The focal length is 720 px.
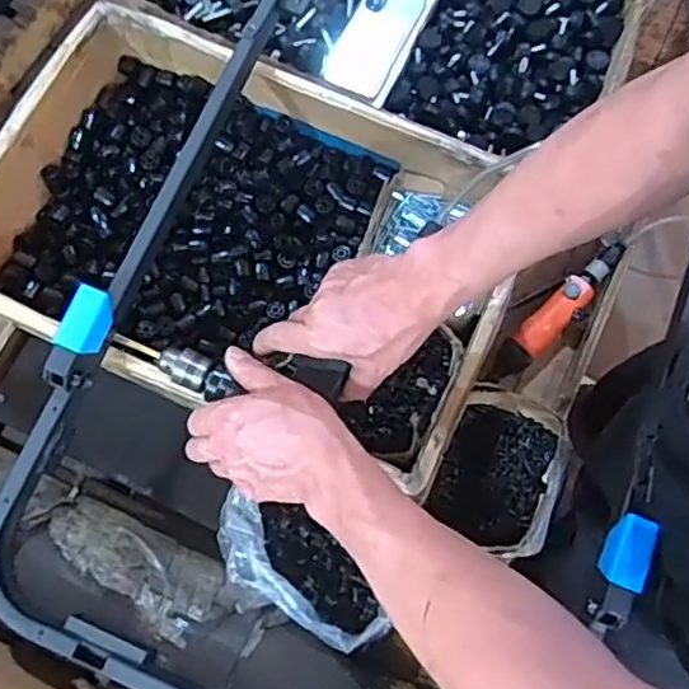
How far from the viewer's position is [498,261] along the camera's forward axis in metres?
0.53

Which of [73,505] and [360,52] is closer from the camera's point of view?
[73,505]

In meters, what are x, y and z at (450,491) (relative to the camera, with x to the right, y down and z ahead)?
(0.119, 0.162, 0.806)

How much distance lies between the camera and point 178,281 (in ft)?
2.70

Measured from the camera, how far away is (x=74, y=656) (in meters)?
0.58

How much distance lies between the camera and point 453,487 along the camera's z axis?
2.650ft

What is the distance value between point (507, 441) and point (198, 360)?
1.232ft

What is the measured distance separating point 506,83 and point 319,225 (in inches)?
11.19

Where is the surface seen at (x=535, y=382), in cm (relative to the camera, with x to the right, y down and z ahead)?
(24.0, 4.6, 89.5)

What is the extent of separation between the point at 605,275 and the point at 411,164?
28.4 cm

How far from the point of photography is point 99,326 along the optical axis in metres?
0.61

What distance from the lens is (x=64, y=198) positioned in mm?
812

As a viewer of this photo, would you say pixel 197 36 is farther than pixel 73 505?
Yes

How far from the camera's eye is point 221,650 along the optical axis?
2.027 ft

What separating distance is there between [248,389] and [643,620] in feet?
1.22

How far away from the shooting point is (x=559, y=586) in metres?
0.73

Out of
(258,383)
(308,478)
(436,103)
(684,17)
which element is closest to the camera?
(308,478)

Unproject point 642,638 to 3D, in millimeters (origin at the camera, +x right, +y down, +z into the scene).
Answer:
(244, 240, 593)

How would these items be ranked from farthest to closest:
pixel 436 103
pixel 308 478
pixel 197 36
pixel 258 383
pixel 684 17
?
pixel 684 17, pixel 436 103, pixel 197 36, pixel 258 383, pixel 308 478

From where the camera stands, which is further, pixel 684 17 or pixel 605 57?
pixel 684 17

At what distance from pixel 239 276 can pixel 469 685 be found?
0.53 meters

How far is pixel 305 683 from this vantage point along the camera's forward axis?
2.059ft

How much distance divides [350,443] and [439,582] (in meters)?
0.12
